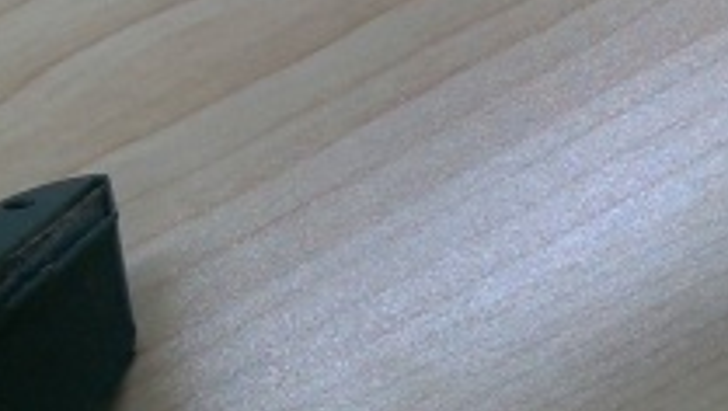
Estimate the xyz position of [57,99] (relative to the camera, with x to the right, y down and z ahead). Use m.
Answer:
(-0.046, -0.016, 0.120)

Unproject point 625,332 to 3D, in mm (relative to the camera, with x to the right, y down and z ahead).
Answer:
(36, 17, 99)

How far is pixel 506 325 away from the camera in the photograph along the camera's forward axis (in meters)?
0.101

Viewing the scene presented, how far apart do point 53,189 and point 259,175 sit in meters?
0.033

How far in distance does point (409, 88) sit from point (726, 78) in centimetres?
4.9

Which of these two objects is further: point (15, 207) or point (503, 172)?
point (503, 172)

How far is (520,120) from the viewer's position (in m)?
0.113

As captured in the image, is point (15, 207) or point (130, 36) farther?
point (130, 36)

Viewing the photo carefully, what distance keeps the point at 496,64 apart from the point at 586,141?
1.9cm

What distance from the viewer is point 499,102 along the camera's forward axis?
0.374 ft

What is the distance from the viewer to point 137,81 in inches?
4.72

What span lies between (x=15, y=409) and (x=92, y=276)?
17 mm

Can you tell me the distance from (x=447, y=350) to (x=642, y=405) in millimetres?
27

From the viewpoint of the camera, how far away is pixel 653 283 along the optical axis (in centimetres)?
10.1

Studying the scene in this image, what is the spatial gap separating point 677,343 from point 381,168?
48mm

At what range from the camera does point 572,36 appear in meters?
0.118

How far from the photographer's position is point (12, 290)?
0.231 feet

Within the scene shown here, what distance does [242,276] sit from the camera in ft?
0.350

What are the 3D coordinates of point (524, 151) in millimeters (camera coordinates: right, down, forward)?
(24, -8, 111)

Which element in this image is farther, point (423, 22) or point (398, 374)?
point (423, 22)

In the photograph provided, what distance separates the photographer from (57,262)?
77 millimetres
